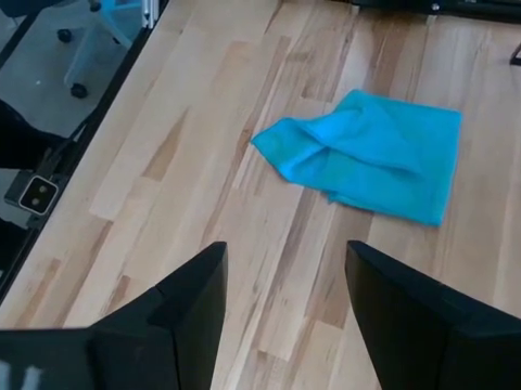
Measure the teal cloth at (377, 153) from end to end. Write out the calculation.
Actual size ≈ 22.7 cm
Edges: (267, 130), (454, 170)
Size in the image = √((454 − 267)² + (170 − 130)²) = 191 px
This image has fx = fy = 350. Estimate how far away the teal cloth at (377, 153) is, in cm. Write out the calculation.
Distance = focal length × actual size ÷ size in the image = 350 × 22.7 ÷ 191 = 41.6 cm
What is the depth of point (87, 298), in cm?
42.6
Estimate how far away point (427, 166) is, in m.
0.402
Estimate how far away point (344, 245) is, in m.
0.400
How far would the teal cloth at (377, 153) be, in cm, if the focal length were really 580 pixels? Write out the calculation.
Distance = focal length × actual size ÷ size in the image = 580 × 22.7 ÷ 191 = 68.9 cm
